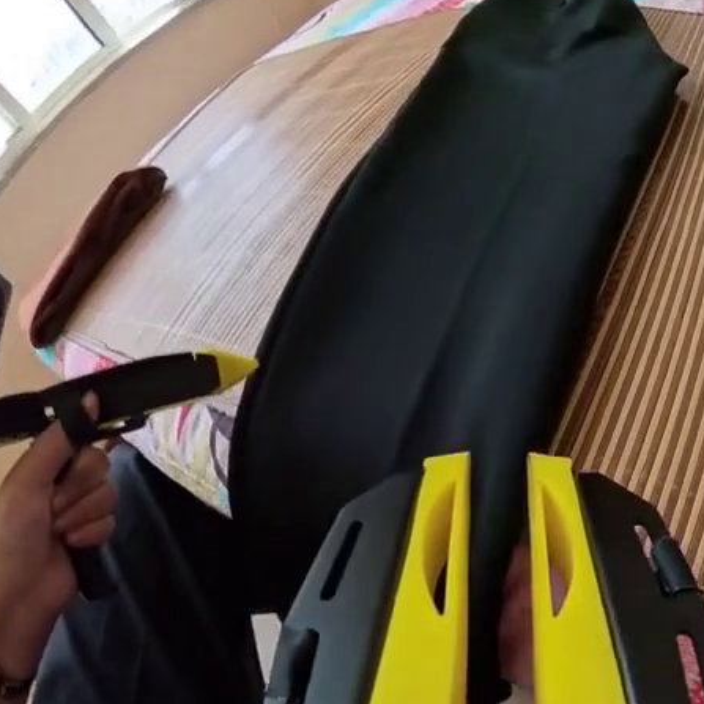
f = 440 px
Operator: Give the 3D distance separating point (255, 139) and point (252, 164). Use a full sentence.
Robot: Taking depth into account, point (255, 139) and point (252, 164) are 10.8 centimetres apart.
Operator: Compute the norm of the vector from point (148, 174) to point (139, 277). Use a full sentence.
Robot: Point (139, 277) lies at a distance from point (148, 174) of about 27.6 centimetres.
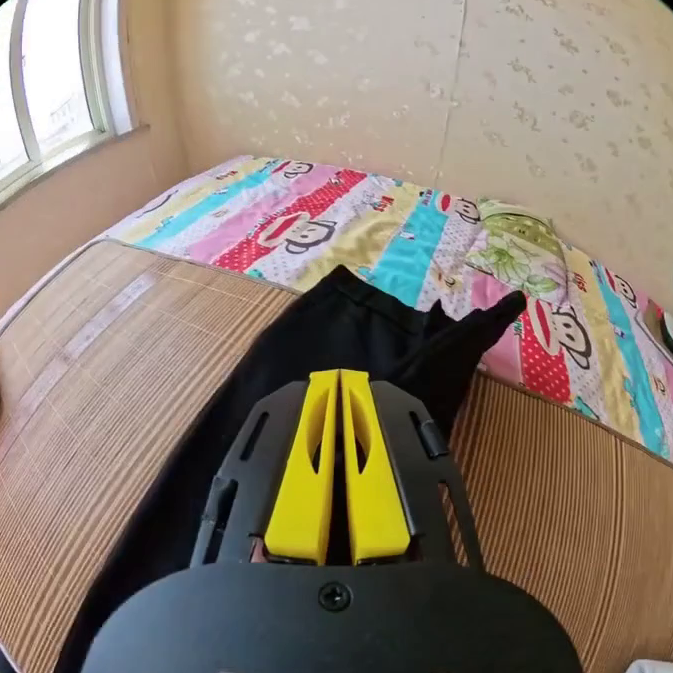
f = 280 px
Operator: Give the 3D distance separating point (221, 174) and point (179, 404). Use a full sentence.
Robot: Taking depth into account, point (221, 174) and point (179, 404) are 104.8 centimetres apart.
Operator: Compute the norm of the vector from point (107, 394) to point (283, 152). Use a full sentence.
Robot: Point (283, 152) lies at a distance from point (107, 394) of about 118.5 centimetres.
